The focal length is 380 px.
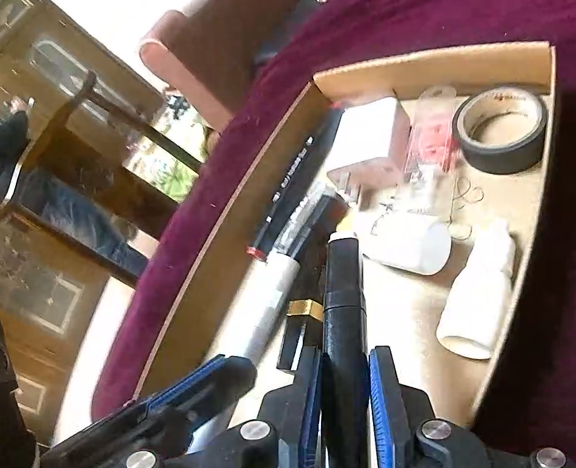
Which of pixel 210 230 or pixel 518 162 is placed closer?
pixel 518 162

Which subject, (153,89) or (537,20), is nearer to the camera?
(537,20)

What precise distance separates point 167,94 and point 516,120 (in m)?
2.697

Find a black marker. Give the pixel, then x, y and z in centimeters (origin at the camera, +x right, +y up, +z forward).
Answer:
[343, 348], at (1.7, -3.6, 11.3)

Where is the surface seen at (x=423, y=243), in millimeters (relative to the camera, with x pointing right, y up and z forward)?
(61, -4, 164)

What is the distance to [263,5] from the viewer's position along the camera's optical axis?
1335mm

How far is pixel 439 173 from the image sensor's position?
0.645 ft

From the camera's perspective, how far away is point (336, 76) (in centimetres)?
27.9

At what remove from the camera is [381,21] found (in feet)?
1.197

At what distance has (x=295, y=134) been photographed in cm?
29.3

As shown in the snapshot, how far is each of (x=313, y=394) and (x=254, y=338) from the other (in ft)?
0.300

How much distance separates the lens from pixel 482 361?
0.135 metres

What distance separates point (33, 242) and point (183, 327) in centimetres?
274.3

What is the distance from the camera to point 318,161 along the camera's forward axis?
0.282 m

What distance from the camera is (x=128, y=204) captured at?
86.4cm

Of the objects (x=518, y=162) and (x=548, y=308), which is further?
(x=518, y=162)

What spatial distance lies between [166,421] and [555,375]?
151 mm

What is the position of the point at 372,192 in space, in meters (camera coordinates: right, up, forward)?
(0.051, 0.026, 0.228)
